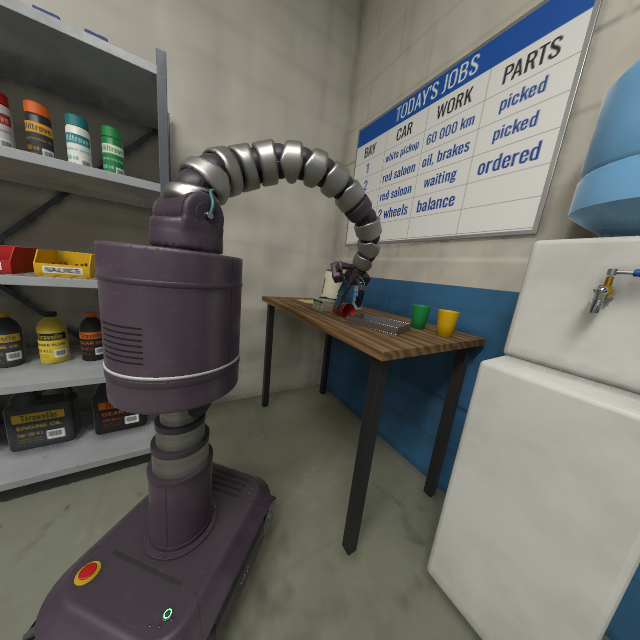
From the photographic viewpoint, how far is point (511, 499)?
1.961ft

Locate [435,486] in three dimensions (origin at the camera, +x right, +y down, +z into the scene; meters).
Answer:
(0.552, 0.795, 1.096)

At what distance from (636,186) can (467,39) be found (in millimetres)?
1084

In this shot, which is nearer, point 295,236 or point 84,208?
point 84,208

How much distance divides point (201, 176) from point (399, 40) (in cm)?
165.9

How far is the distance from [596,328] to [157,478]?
1165mm

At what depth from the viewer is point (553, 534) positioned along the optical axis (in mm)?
531

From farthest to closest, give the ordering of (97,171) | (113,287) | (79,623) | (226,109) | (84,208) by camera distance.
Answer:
(226,109)
(84,208)
(97,171)
(79,623)
(113,287)

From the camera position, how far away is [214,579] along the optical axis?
59.6 centimetres

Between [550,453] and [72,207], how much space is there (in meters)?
1.975

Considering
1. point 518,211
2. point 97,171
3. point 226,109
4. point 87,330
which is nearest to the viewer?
point 97,171

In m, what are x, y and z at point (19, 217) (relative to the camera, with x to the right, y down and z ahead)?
(-1.319, -0.450, 1.007)

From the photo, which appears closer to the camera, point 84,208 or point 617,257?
point 617,257

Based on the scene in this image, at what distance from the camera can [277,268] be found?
5.439ft

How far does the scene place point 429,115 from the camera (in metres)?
1.151

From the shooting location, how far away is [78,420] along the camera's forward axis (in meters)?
1.084

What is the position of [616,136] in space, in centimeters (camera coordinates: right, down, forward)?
(66.9, -41.4, 51.8)

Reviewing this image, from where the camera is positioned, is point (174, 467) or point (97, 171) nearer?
point (174, 467)

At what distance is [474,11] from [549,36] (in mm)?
429

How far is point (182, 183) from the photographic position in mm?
505

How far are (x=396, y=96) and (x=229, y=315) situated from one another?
1653mm

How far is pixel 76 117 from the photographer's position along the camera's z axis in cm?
85.3

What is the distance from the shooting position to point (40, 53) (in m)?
0.768
